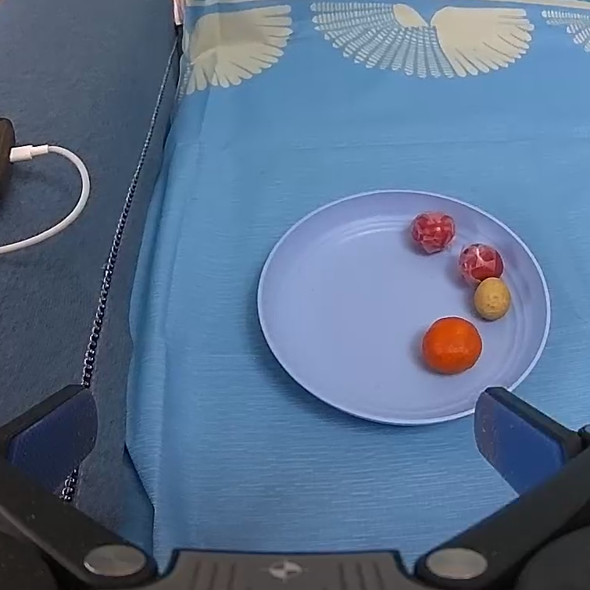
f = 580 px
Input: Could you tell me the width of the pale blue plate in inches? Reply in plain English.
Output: About 8 inches across.
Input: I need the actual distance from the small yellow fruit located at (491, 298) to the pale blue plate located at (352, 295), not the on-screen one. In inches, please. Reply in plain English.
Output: Straight line: 4 inches.
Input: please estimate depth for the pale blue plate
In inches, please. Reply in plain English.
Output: Close to 16 inches.
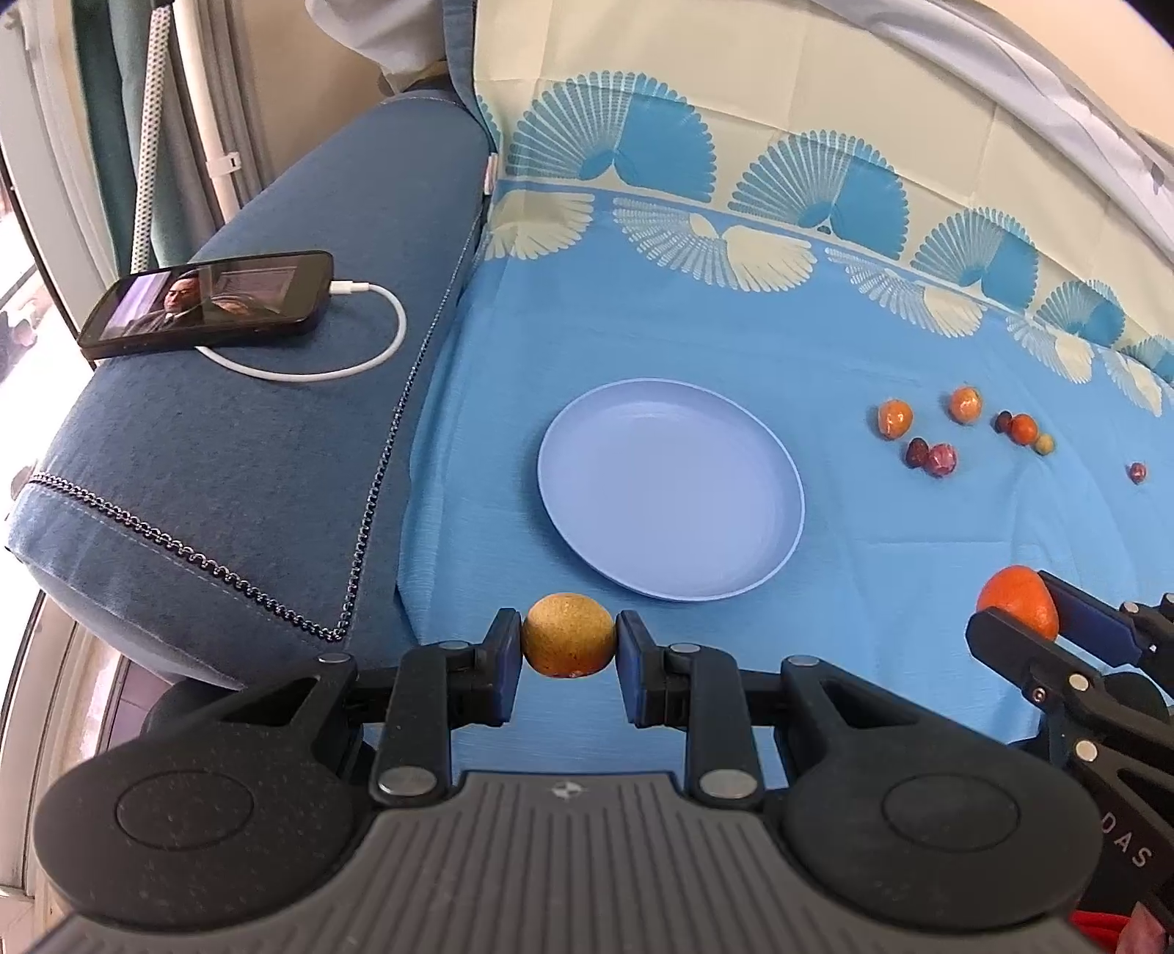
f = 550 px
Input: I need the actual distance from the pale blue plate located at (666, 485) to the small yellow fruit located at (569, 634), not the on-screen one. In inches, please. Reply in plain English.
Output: Straight line: 11 inches.
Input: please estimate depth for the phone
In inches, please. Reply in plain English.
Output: Close to 10 inches.
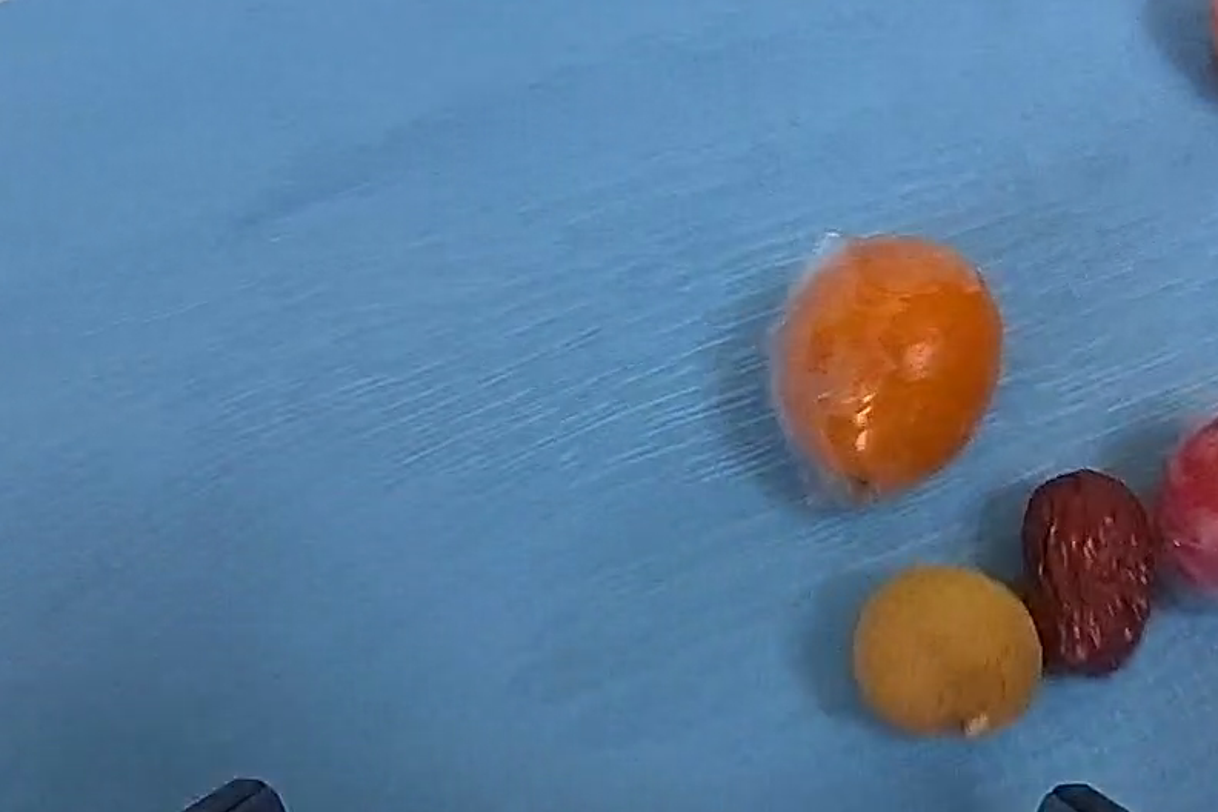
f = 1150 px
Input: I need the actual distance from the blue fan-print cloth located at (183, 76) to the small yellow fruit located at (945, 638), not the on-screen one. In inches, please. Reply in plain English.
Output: Straight line: 8 inches.
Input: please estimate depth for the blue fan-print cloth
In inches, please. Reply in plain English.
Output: Close to 9 inches.
